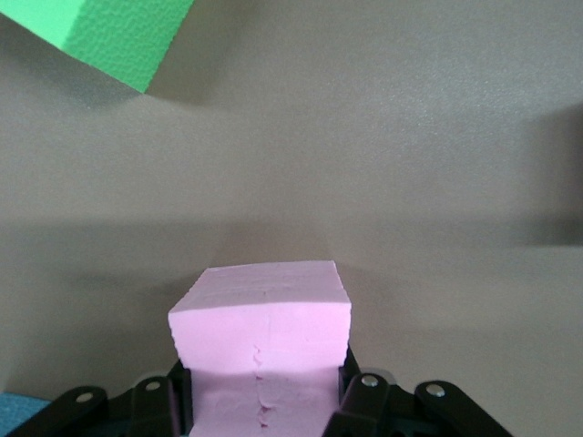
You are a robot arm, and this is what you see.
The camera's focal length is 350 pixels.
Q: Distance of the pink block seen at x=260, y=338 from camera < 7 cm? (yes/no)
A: no
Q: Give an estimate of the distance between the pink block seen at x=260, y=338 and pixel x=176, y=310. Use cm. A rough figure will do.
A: approx. 3 cm
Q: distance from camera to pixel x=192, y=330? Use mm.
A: approx. 119 mm
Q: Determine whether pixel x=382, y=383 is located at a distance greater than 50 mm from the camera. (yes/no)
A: yes
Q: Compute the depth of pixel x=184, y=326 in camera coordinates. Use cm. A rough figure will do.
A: approx. 12 cm
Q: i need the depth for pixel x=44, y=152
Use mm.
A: approx. 171 mm
